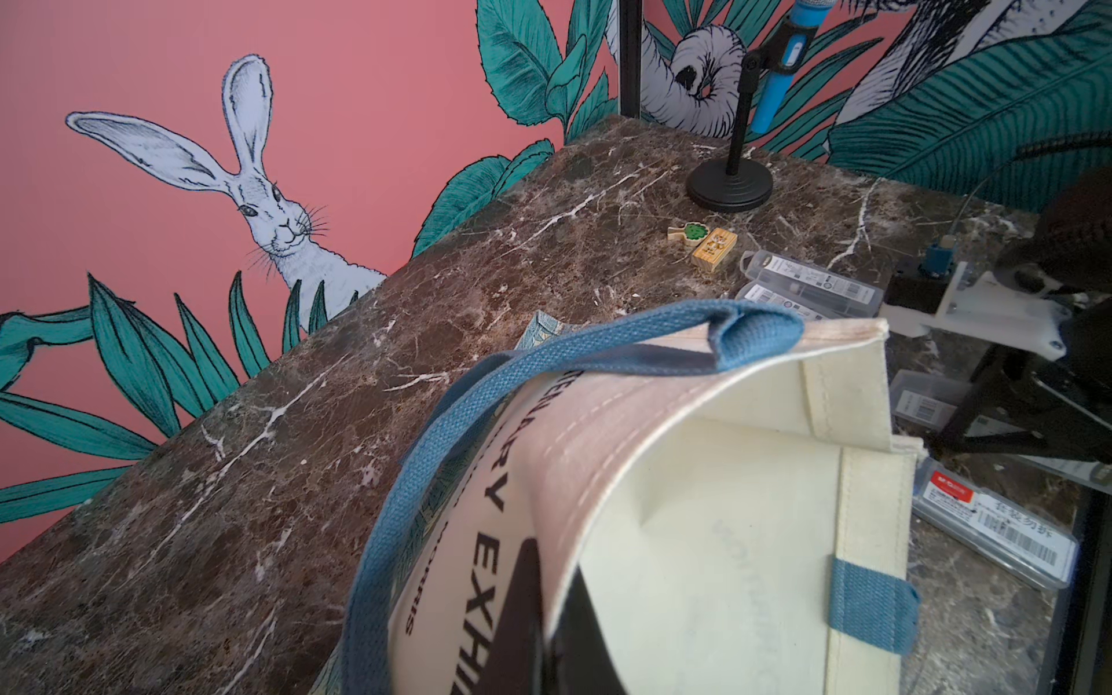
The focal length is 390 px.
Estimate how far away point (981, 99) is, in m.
0.509
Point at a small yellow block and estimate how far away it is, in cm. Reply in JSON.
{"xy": [716, 247], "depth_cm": 51.2}
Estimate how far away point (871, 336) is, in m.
0.120
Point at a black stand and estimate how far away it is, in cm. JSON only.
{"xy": [727, 184], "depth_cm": 57.3}
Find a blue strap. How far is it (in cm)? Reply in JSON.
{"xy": [874, 602], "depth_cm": 18.3}
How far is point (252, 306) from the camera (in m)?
0.484
